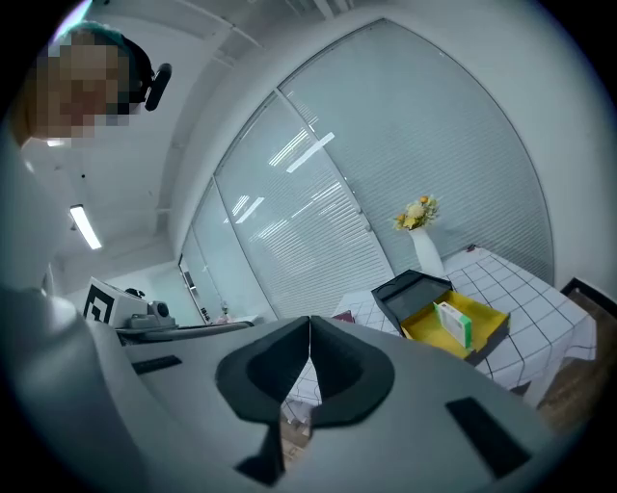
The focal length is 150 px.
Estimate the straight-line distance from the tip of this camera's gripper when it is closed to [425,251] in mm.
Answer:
647

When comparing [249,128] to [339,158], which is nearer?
[339,158]

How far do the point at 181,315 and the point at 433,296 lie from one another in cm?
451.5

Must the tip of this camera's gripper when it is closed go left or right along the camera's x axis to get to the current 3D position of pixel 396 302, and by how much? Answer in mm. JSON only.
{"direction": "right", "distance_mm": 307}

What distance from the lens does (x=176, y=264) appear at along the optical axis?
9.807ft

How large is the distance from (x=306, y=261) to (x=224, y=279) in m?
1.311

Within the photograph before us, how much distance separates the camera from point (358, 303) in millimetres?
709

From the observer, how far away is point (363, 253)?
0.807 meters

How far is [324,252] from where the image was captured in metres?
0.929

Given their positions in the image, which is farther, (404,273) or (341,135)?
(341,135)

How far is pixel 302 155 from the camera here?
0.866 m

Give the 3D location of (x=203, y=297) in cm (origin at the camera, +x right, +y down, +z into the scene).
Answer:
(-200.1, 100.3, 233.4)

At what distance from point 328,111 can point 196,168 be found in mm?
1885

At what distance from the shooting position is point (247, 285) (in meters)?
1.434

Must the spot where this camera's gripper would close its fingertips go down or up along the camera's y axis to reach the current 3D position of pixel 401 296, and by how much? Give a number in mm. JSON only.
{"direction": "down", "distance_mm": 132}

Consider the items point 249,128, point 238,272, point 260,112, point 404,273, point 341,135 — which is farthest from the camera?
point 238,272

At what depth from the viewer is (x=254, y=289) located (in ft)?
4.553

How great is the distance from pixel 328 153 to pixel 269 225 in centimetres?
67.0

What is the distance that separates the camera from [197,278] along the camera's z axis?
2.308m

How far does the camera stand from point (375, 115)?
60.2 centimetres

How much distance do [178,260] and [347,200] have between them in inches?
155.75

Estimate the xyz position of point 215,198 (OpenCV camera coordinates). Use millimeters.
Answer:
(-1071, -526, 1462)

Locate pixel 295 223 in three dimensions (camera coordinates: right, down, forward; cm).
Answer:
(-9.3, -14.3, 99.2)

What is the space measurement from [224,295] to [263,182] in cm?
162.5

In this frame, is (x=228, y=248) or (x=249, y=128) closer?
(x=249, y=128)

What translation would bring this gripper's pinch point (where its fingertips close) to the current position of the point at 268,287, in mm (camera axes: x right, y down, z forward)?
(-362, 340, 1167)

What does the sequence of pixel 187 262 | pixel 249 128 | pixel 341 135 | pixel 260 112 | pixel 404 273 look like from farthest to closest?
pixel 187 262
pixel 249 128
pixel 260 112
pixel 341 135
pixel 404 273
